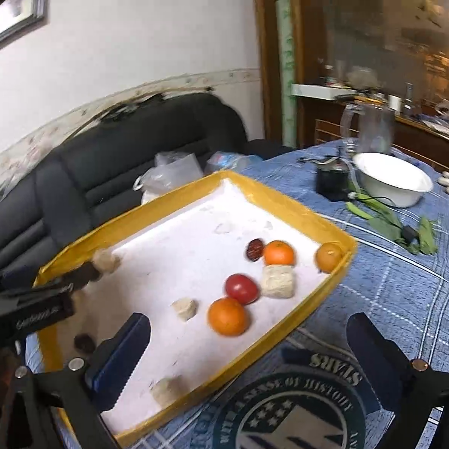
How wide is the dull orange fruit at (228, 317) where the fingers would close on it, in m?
around 0.035m
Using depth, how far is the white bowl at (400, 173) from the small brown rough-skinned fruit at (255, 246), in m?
around 0.327m
